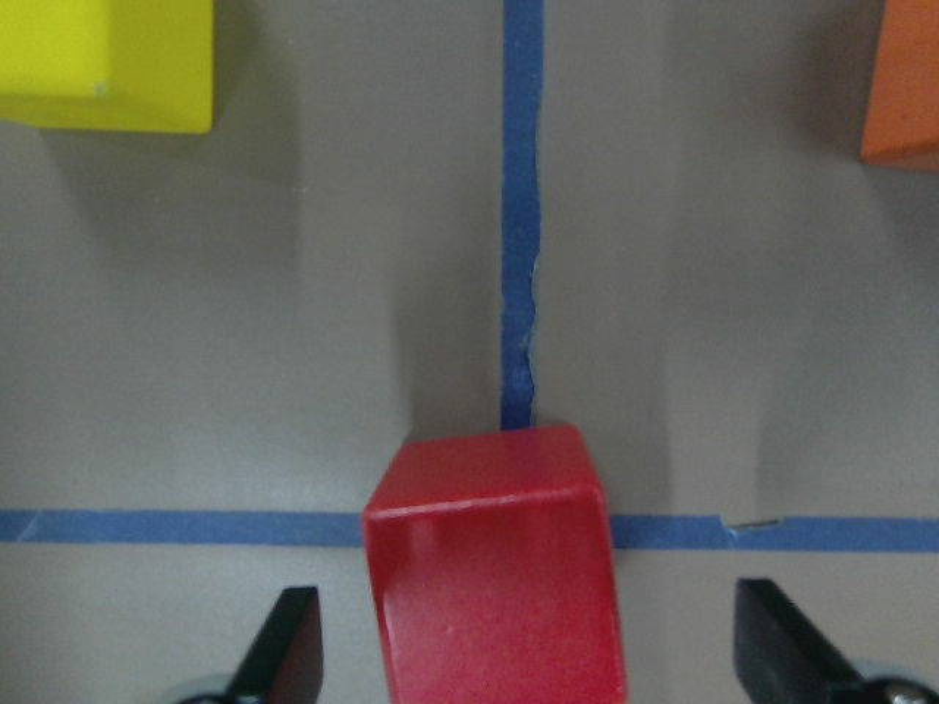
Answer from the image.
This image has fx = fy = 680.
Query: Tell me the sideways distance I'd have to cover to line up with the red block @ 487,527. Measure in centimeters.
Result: 0.9 cm left
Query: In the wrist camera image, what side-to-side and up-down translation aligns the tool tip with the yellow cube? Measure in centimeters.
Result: 8.3 cm left, 11.4 cm up
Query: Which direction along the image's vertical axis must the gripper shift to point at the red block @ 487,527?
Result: up
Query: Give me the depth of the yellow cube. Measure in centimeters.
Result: 12.6 cm
